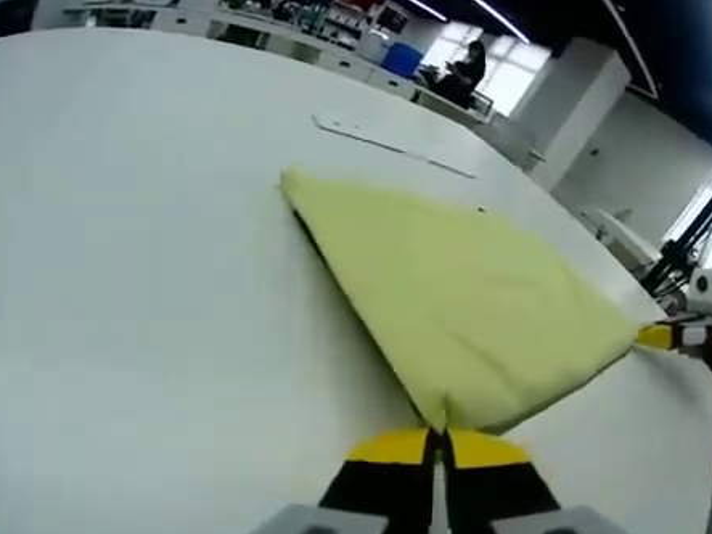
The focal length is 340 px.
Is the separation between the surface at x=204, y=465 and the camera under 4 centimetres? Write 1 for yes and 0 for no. 0
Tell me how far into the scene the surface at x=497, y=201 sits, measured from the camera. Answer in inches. 18.6
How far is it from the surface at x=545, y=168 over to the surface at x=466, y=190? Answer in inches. 163.4
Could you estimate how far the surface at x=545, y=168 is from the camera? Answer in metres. 3.732
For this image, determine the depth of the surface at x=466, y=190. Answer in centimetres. 44.5
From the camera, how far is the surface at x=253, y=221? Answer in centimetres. 20.9
